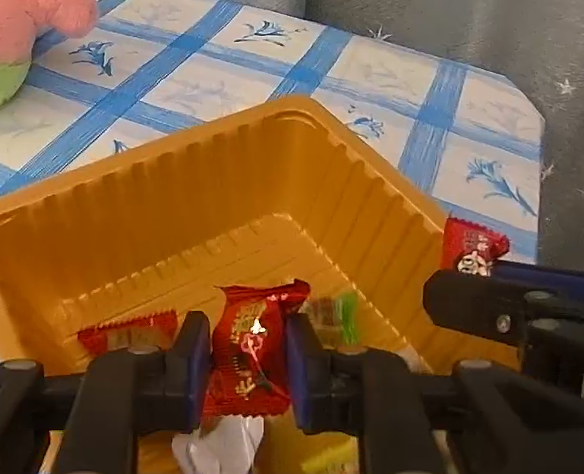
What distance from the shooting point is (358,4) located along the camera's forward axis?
1.952 feet

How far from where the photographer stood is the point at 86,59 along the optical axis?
1.488ft

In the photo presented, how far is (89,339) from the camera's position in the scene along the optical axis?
259 mm

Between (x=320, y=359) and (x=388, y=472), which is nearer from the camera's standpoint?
(x=388, y=472)

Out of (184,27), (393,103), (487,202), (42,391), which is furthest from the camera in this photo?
(184,27)

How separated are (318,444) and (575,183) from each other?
0.55 metres

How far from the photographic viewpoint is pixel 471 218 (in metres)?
0.37

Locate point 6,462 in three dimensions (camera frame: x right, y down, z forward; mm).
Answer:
(-40, 33, 69)

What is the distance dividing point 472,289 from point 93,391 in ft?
0.40

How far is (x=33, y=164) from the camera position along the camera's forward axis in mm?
359

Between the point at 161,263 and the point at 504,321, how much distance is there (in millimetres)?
210

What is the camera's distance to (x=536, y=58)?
52.4 cm

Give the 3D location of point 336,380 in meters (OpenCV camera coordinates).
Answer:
(0.008, 0.026, 0.102)

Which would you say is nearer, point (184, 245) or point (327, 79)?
point (184, 245)

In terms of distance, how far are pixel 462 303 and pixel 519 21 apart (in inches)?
17.46

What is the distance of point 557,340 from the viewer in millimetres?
112

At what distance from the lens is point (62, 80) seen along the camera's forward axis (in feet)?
1.41

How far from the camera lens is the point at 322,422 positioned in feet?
0.33

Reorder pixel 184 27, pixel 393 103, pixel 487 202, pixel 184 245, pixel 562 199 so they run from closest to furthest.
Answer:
pixel 184 245 → pixel 487 202 → pixel 393 103 → pixel 184 27 → pixel 562 199

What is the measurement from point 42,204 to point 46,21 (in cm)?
19.3

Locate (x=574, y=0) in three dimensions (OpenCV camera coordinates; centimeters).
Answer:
(28.0, -22.2, 46.6)

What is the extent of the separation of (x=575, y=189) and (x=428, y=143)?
355 millimetres

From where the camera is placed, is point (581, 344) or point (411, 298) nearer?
point (581, 344)
